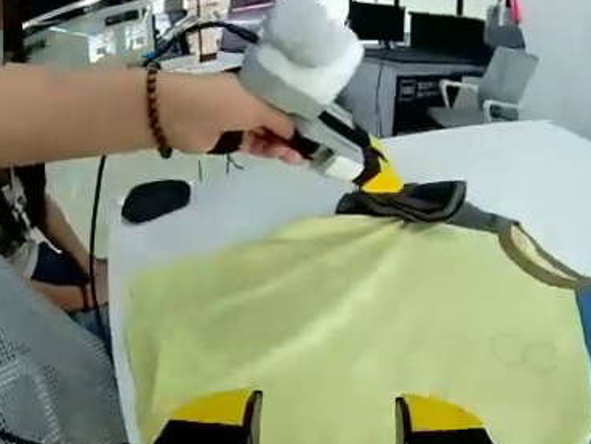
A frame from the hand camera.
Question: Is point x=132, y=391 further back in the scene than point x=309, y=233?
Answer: no

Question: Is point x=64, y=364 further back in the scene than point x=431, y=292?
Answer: no

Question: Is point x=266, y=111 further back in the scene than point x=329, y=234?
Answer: no

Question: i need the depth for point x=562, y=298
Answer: Point x=562, y=298 sits about 24.6 centimeters away.

